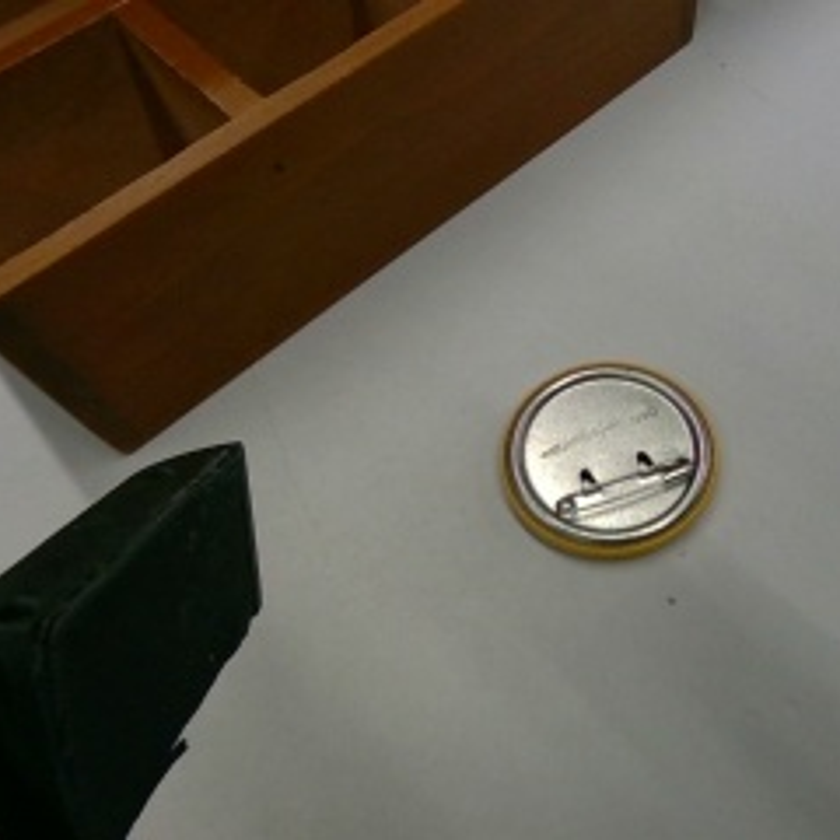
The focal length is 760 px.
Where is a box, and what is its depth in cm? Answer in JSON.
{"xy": [222, 180], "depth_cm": 14.3}
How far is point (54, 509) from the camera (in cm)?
16.4
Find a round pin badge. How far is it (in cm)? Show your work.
Pixel: (610, 446)
Edges: (505, 462), (715, 462)
Span in pixels = 715 - 505 = 210 px
Real span ≈ 4.2 cm
Depth = focal length * real span / span in pixels = 760 * 4.2 / 210 = 15.2 cm
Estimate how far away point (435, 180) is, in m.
0.184
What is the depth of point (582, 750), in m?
0.130
